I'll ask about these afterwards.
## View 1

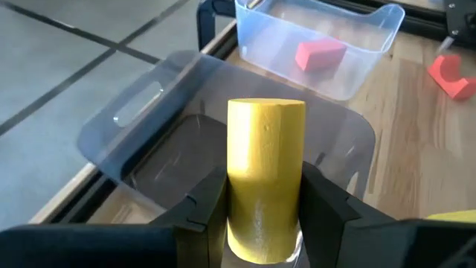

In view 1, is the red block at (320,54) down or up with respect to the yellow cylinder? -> Up
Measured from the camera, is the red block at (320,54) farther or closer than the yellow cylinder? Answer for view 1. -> Farther
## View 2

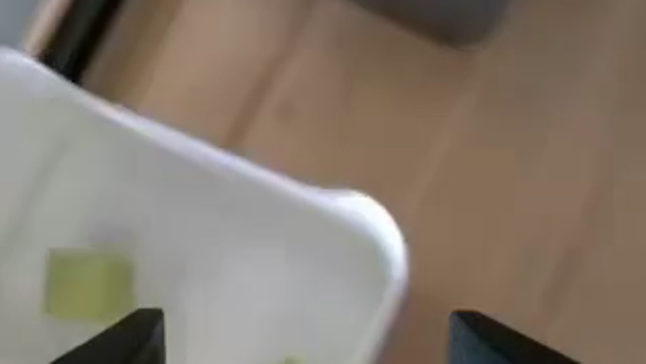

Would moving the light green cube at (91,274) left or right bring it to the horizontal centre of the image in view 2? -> Right
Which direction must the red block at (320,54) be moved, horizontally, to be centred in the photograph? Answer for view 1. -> Left
